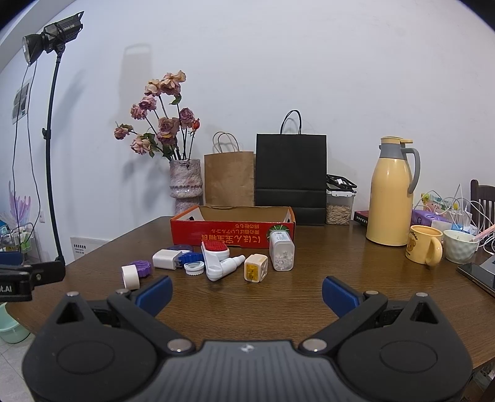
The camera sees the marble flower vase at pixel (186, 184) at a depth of 32.7 inches.
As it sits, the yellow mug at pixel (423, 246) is 2.9 inches tall.
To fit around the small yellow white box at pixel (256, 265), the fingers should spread 1.7 inches.
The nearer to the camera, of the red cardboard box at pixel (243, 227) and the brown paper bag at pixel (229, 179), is the red cardboard box.
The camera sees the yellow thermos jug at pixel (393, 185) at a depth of 20.8 inches.
